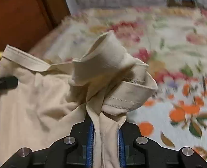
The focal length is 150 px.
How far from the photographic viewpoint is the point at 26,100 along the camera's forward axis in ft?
0.645

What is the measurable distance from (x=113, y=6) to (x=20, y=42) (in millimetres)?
1236

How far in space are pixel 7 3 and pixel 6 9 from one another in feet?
0.153

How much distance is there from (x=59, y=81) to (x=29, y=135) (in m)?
0.084

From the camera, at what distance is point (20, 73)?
0.706 ft

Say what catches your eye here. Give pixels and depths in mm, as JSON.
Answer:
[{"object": "garment", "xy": [33, 110], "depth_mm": 183}]

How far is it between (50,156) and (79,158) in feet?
0.050

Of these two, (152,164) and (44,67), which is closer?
(152,164)

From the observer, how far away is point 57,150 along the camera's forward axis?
7.2cm

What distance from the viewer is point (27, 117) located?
0.179 metres

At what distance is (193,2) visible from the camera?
114.0cm

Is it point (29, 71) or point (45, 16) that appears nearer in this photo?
point (29, 71)

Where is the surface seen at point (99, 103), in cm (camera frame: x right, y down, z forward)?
(-0.3, 1.5, 11.8)

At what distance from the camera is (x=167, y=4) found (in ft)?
4.264

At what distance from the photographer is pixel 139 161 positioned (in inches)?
2.68

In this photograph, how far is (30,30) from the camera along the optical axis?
102.3 centimetres

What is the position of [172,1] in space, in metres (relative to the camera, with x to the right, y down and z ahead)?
(0.703, -0.827, 1.246)

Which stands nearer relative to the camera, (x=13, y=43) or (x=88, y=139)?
(x=88, y=139)
